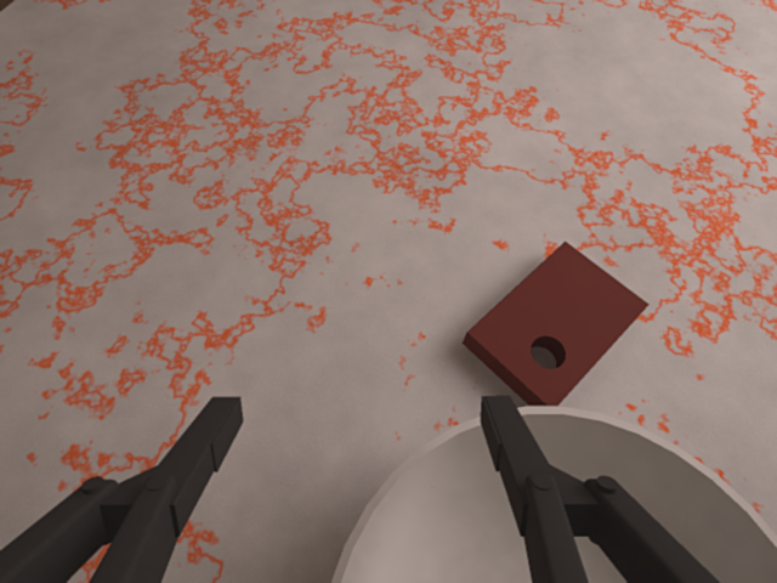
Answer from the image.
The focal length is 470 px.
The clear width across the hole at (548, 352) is 1.7 cm.
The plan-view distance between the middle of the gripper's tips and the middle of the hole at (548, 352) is 9.9 cm.
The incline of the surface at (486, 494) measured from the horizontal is 42°.
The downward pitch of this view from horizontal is 62°.
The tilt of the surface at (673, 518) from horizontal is 52°.
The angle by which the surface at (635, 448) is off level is 72°.
